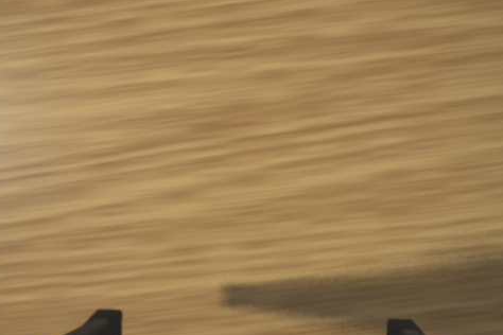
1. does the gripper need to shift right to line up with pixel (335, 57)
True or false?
true
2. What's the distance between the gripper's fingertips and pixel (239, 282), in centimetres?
3.2
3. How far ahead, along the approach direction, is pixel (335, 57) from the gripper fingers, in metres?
0.030
